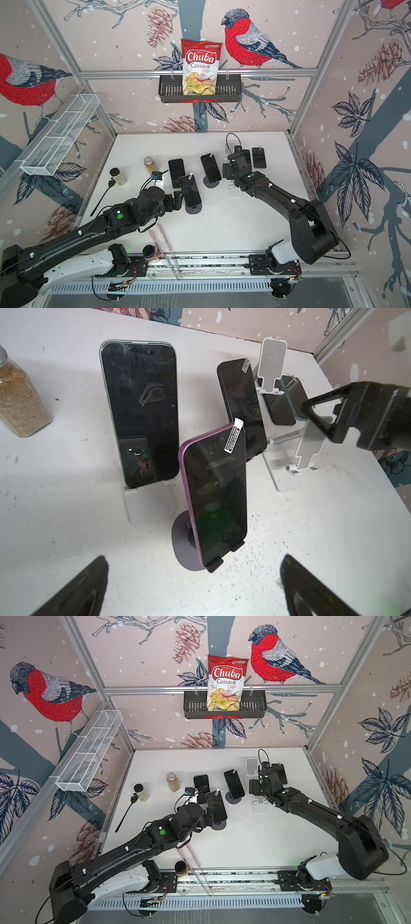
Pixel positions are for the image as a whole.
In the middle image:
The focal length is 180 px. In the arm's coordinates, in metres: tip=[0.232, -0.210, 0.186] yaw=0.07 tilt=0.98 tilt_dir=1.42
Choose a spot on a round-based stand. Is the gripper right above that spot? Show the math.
Round-based stand: at (180, 545)
Spot straight below the gripper: (152, 562)
Gap right in the picture ≈ 0.040 m
Gap up in the picture ≈ 0.021 m
Picture right, in the arm's axes = (cos(yaw), sin(yaw)) = (cos(0.07), sin(0.07)) = (0.998, 0.070)
Picture up, in the arm's axes = (-sin(yaw), cos(yaw)) = (-0.070, 0.998)
Move = gap right · picture right + gap up · picture up = 0.040 · (0.998, 0.070) + 0.021 · (-0.070, 0.998) = (0.038, 0.024) m
Goal = tip + move = (0.232, -0.210) + (0.038, 0.024) = (0.270, -0.186) m
Length of the move = √(0.038² + 0.024²) = 0.045 m
Lined up (within 0.02 m)? 0.045 ≥ 0.02, so no
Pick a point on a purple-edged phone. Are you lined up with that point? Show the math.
Purple-edged phone: at (214, 493)
Spot straight below the gripper: (152, 562)
Gap right in the picture ≈ 0.040 m
Gap up in the picture ≈ 0.056 m
Picture right, in the arm's axes = (cos(yaw), sin(yaw)) = (cos(0.07), sin(0.07)) = (0.998, 0.070)
Picture up, in the arm's axes = (-sin(yaw), cos(yaw)) = (-0.070, 0.998)
Move = gap right · picture right + gap up · picture up = 0.040 · (0.998, 0.070) + 0.056 · (-0.070, 0.998) = (0.036, 0.059) m
Goal = tip + move = (0.232, -0.210) + (0.036, 0.059) = (0.268, -0.151) m
Length of the move = √(0.036² + 0.059²) = 0.069 m
Lined up (within 0.02 m)? 0.069 ≥ 0.02, so no
